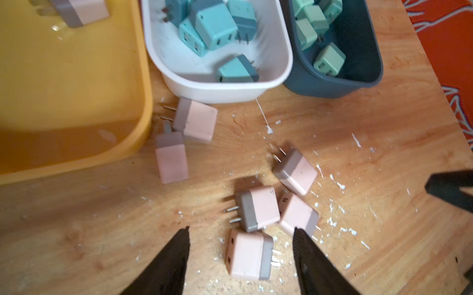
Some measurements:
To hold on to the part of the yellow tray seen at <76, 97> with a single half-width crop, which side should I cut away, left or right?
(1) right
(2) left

(1) right

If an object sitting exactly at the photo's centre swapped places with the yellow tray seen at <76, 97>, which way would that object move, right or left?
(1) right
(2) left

(2) left

